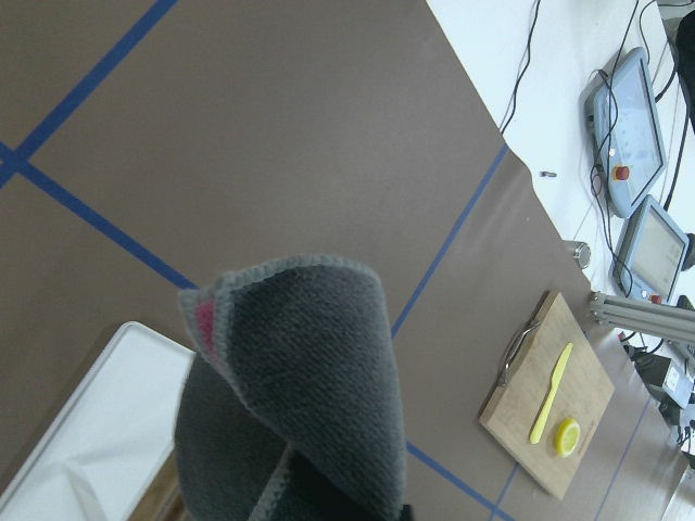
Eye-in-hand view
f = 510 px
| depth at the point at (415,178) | 59.1 cm |
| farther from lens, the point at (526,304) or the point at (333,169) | The point at (526,304) |
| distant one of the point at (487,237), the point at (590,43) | The point at (590,43) |
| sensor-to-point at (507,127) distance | 84.9 cm |
